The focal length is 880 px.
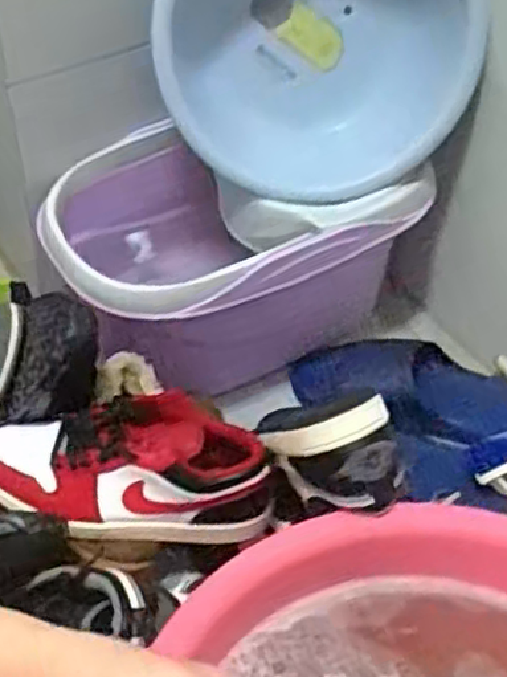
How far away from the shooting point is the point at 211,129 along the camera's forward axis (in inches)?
39.74

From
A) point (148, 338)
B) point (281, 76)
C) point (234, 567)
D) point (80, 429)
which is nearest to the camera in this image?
point (234, 567)

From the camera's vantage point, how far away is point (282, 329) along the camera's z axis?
3.262ft

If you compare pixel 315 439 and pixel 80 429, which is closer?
pixel 315 439

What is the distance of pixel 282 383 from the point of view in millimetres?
1053

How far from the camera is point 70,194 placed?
97.0cm

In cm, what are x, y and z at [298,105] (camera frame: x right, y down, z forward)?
(5.0, -26.2, 101.5)

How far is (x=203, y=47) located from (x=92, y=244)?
0.245 meters

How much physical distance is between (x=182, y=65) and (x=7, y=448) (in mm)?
457

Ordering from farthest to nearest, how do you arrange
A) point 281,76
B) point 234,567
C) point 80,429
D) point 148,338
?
point 281,76
point 148,338
point 80,429
point 234,567

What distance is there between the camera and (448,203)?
1046 mm

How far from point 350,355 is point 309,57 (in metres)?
0.338

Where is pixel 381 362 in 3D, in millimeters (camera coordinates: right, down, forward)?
(149, 28, 1039)

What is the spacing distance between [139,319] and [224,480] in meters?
0.193

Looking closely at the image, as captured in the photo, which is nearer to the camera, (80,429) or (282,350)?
(80,429)

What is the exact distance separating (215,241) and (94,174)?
164 mm

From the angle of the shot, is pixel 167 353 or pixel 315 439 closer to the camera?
pixel 315 439

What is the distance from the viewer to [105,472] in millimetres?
744

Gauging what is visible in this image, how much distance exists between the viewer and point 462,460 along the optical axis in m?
0.953

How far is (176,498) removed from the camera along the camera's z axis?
29.42 inches

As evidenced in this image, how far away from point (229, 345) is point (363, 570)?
314 millimetres

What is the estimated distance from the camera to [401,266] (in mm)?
1083

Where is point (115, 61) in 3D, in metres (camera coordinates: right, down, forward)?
(-0.146, -0.291, 0.941)
